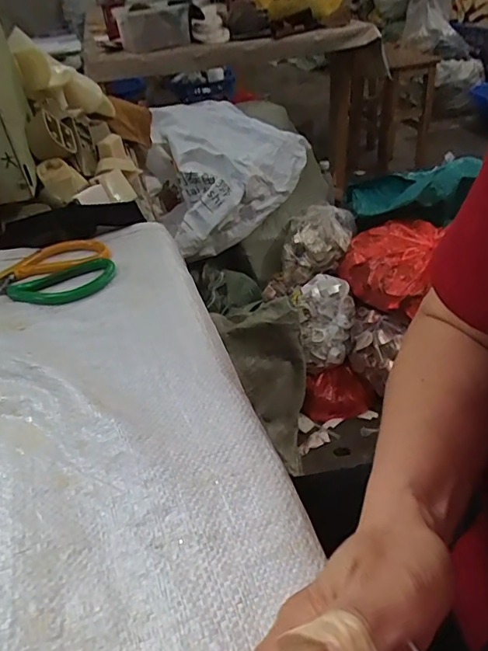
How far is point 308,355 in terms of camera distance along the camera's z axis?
1.181 meters

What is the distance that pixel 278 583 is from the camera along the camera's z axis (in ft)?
0.818

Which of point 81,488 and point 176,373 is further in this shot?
point 176,373

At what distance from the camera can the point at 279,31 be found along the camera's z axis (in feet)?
4.791

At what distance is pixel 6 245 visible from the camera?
52.0 centimetres

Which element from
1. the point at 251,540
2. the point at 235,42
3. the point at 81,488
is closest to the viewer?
the point at 251,540

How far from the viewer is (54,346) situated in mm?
407

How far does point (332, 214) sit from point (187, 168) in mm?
408

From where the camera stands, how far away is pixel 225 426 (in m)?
0.332

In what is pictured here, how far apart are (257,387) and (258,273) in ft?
1.337

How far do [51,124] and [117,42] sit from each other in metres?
1.109

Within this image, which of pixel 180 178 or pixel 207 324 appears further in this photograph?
pixel 180 178

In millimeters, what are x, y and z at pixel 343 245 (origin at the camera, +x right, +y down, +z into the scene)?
(264, -213, 1302)

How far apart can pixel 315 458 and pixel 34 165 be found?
2.823ft

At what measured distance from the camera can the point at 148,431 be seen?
324 mm

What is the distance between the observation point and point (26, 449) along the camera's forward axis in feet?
1.068

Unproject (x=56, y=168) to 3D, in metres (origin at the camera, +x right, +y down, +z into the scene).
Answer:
(-0.232, -0.194, 0.607)

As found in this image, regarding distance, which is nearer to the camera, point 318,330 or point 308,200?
point 318,330

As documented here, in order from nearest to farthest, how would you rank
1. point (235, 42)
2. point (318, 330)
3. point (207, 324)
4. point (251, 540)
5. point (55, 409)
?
1. point (251, 540)
2. point (55, 409)
3. point (207, 324)
4. point (318, 330)
5. point (235, 42)

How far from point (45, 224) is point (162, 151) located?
84.6 cm

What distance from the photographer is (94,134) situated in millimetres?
704

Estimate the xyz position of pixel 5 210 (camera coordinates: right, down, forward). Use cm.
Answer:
(-26.7, -12.8, 55.1)

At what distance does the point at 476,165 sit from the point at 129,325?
1247mm
